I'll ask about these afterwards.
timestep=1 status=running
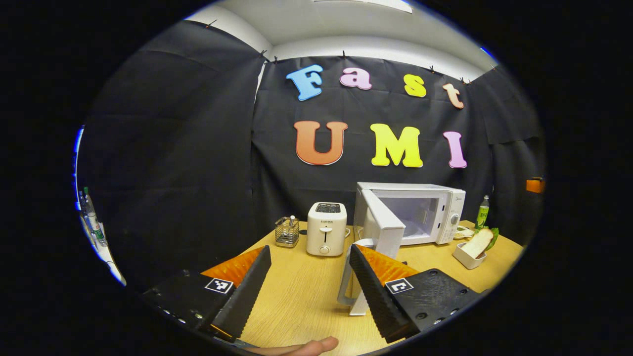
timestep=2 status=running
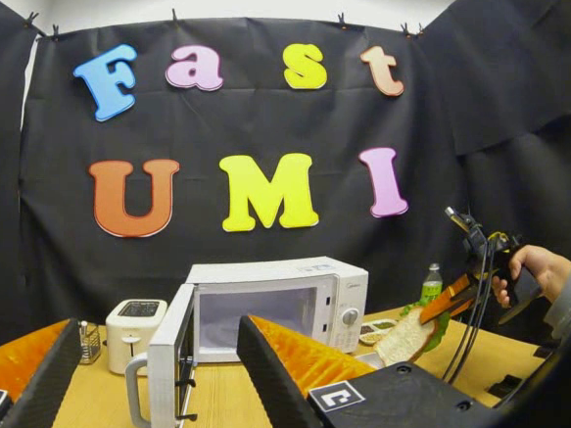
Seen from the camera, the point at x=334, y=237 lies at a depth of 1.119 m.
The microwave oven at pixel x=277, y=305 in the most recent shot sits 0.692 m from the camera.
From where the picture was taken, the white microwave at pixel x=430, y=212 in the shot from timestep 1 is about 0.453 m away.
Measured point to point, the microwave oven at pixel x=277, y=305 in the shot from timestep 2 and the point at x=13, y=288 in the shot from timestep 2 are 0.795 m apart.
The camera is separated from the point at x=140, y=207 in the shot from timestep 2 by 0.935 m.
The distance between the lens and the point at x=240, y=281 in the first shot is 0.074 m.
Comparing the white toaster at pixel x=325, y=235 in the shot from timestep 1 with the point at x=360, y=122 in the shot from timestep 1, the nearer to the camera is the white toaster at pixel x=325, y=235 in the shot from timestep 1.
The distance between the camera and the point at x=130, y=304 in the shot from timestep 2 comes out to 0.633 m.
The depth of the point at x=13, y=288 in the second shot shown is 0.669 m.
